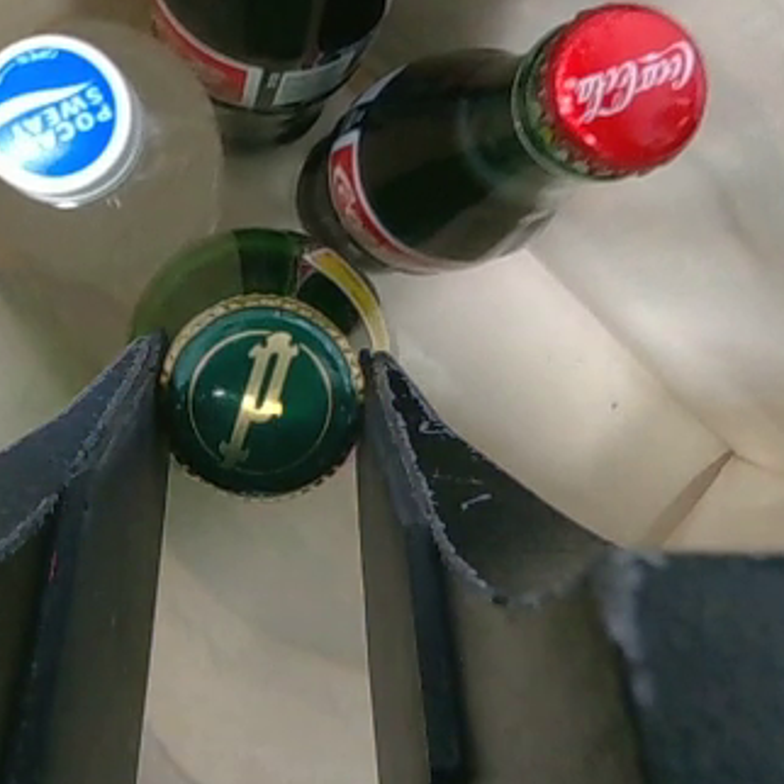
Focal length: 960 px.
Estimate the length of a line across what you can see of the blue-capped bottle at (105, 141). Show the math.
Actual size ≈ 5.6 cm
Endpoints: (10, 240), (179, 66)
Size in the image = √((179 - 10)² + (240 - 66)²) = 243 px
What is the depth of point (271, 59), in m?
0.218
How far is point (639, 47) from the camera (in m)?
0.149
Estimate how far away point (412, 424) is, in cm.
11.7
